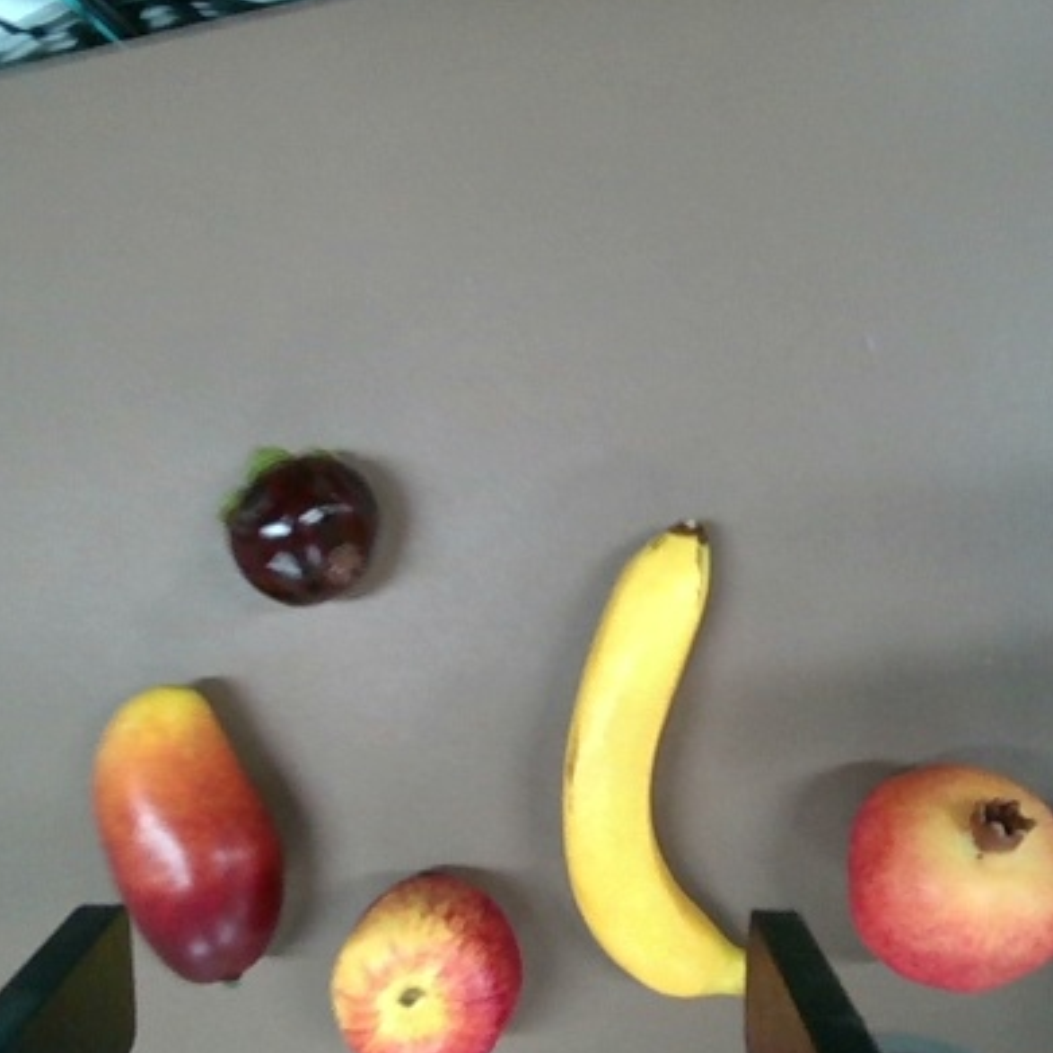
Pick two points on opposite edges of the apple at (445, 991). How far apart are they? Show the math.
Real span: about 6.7 cm
Endpoints: (353, 930), (503, 1030)
Span in the image = sqrt((503 - 353)^2 + (1030 - 930)^2) = 180 px
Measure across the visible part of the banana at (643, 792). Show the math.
Real span: about 16.5 cm
Endpoints: (625, 567), (660, 991)
Span in the image = sqrt((660 - 625)^2 + (991 - 567)^2) = 425 px
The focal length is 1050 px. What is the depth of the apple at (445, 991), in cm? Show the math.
Depth = focal length * real span / span in the image = 1050 * 6.7 / 180 = 39.1 cm
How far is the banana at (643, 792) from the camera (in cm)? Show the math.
Depth = focal length * real span / span in the image = 1050 * 16.5 / 425 = 40.8 cm
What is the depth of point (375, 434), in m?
0.443
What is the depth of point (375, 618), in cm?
44.6
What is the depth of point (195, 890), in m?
0.403
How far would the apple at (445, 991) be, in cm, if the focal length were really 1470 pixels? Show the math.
Depth = focal length * real span / span in the image = 1470 * 6.7 / 180 = 54.7 cm
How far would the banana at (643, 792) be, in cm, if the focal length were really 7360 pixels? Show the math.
Depth = focal length * real span / span in the image = 7360 * 16.5 / 425 = 285.7 cm
